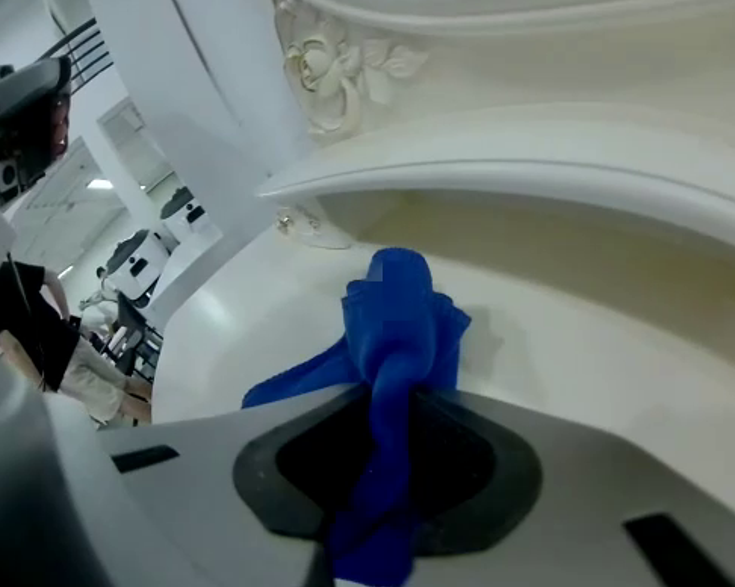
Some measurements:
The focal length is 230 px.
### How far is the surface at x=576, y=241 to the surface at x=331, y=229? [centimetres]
22.4 centimetres

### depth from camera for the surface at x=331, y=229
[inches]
9.4 inches

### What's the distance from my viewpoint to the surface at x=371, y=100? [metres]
0.196 metres

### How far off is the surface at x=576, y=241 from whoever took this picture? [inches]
4.9 inches

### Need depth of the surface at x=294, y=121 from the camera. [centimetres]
38.3 centimetres

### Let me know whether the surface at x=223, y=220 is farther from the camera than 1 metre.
no

